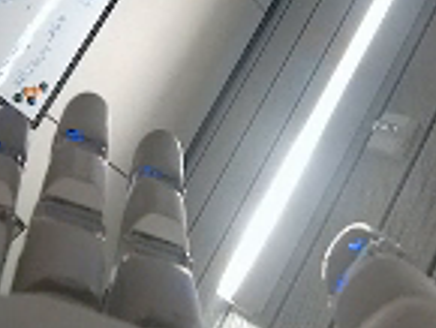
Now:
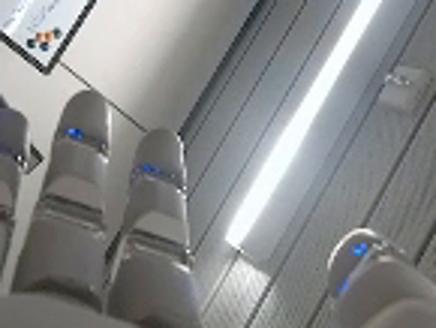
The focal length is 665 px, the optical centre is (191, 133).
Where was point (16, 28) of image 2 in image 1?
[3, 83]
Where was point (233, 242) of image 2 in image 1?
[225, 295]
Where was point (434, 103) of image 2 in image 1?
[423, 149]
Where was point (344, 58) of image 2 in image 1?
[331, 106]
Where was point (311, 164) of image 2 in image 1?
[301, 212]
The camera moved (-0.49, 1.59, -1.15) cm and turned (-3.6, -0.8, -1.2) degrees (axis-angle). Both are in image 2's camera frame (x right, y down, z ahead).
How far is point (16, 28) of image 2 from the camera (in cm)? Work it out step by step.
Same point in image 1: (3, 83)
Lens distortion: small, but non-square pixels can throw off triangulation
Depth by eye ≈ 206.3 cm
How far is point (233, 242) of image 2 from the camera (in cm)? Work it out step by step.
Same point in image 1: (225, 295)
Lens distortion: small, but non-square pixels can throw off triangulation
Depth by eye ≈ 208.2 cm
